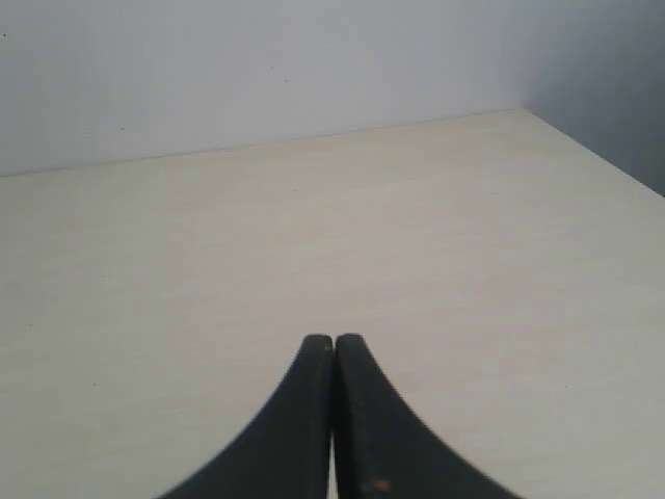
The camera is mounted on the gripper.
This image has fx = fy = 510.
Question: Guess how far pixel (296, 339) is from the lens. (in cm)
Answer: ~37.0 centimetres

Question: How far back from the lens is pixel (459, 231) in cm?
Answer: ~47.2 centimetres

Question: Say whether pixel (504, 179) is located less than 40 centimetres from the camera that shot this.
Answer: no

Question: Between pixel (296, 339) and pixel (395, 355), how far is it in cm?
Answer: ~7.1 centimetres

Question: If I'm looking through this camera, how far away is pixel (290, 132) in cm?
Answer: ~66.1 centimetres

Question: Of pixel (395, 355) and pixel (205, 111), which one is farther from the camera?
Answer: pixel (205, 111)

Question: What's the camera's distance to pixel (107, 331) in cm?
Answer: ~38.9 centimetres

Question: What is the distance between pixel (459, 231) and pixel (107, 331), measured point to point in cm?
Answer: ~30.8 centimetres

